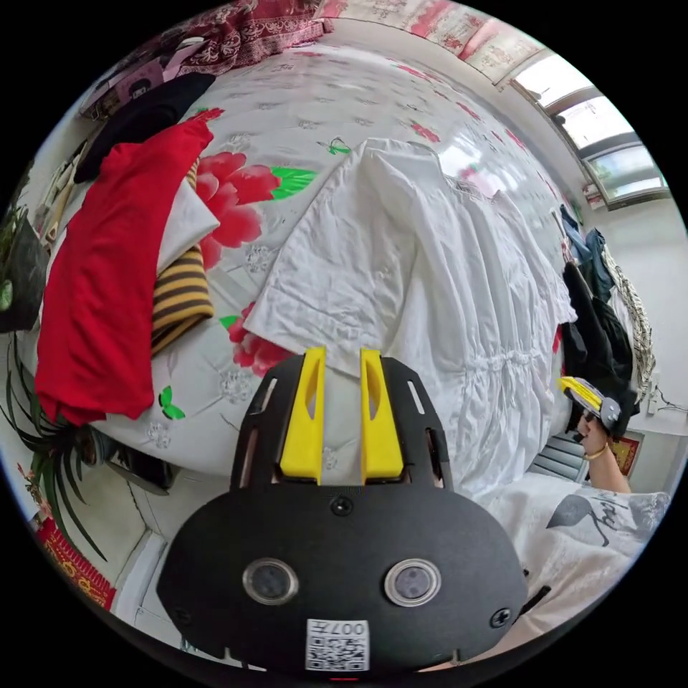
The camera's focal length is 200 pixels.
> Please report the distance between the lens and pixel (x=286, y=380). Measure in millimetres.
Estimated at 94 millimetres.
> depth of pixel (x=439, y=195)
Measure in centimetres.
That's 26.6 centimetres.
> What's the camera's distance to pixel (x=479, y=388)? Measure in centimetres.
Roughly 26.6 centimetres.
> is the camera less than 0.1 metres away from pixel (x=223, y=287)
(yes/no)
no
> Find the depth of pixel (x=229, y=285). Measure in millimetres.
About 189 millimetres.
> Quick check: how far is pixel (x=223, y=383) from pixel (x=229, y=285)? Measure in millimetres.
Around 103 millimetres, point to point.
